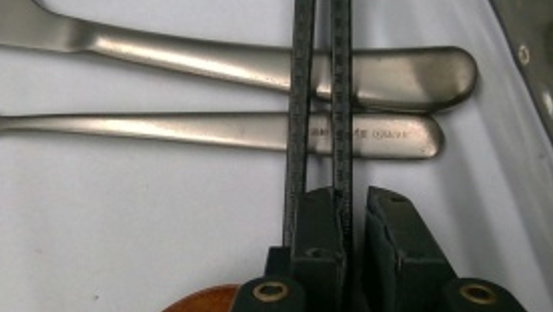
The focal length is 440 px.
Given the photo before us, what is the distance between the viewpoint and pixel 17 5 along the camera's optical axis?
14.0 centimetres

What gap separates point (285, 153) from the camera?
0.385 feet

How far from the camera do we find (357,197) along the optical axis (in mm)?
103

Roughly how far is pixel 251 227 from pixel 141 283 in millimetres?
33

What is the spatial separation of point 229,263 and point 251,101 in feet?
0.15

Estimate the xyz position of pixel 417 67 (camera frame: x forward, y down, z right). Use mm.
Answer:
(114, -23, 37)

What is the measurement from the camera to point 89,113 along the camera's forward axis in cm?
12.8

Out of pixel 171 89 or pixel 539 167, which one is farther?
pixel 171 89

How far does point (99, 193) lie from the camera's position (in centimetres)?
12.4

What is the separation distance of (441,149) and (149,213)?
80mm

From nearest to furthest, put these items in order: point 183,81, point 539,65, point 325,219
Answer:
point 325,219, point 539,65, point 183,81

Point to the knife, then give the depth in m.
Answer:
(183, 45), 0.126 m

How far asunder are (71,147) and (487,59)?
0.391 feet

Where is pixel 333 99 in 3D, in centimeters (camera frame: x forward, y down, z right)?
(11.5, -1.5, 1.5)

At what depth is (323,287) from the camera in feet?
0.23

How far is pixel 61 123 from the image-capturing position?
12.8 cm

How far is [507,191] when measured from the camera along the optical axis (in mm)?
107
